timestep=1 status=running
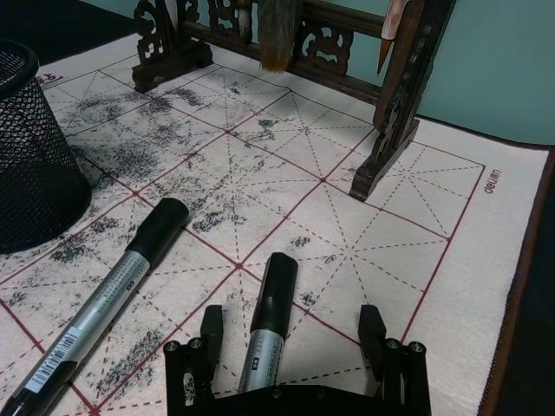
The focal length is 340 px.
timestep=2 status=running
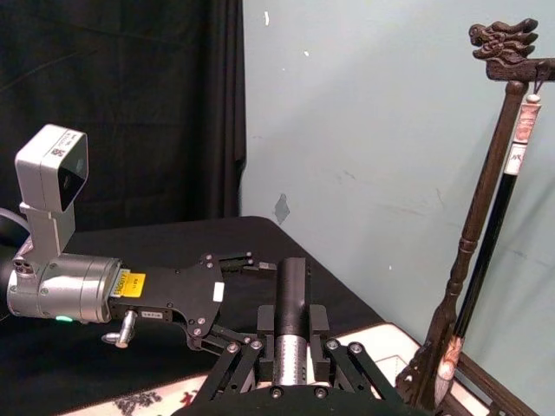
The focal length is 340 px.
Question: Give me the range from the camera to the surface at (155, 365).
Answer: It's 0.388 m away.

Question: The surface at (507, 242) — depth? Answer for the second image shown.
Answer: That's 0.349 m.

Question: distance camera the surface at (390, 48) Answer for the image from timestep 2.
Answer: 0.454 m.

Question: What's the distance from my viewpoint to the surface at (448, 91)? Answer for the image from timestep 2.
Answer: Its depth is about 0.392 m.

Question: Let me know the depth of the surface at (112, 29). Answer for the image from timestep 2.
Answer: It's 0.712 m away.

